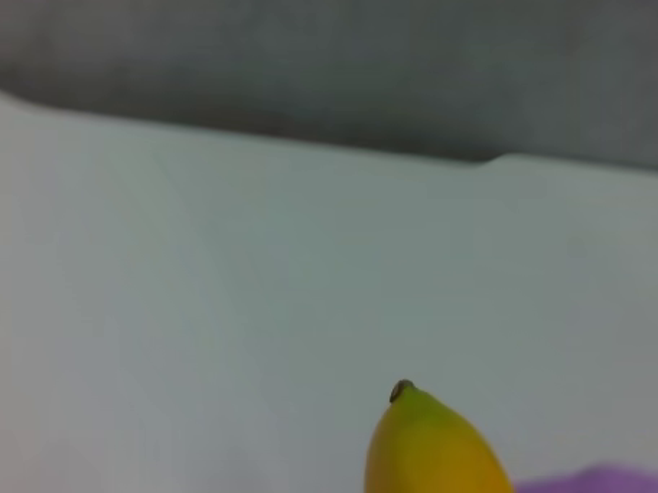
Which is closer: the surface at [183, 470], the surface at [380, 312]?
The surface at [183, 470]
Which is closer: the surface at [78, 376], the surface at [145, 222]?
The surface at [78, 376]
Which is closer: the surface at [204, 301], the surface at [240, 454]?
The surface at [240, 454]
